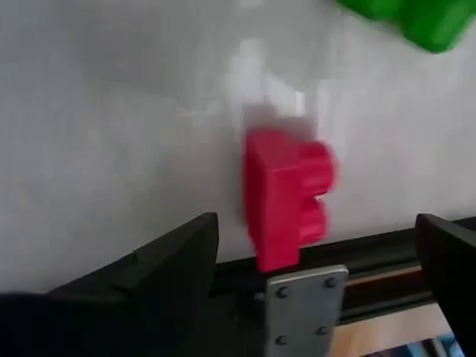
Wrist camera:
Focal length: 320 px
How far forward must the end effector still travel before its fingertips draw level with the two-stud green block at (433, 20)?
About 2.8 centimeters.
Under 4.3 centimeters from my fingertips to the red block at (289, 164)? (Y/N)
Y.
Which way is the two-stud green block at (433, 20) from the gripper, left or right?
Right.
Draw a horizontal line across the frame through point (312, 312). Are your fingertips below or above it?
Above.
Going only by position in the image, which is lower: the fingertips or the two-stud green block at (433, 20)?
The fingertips.
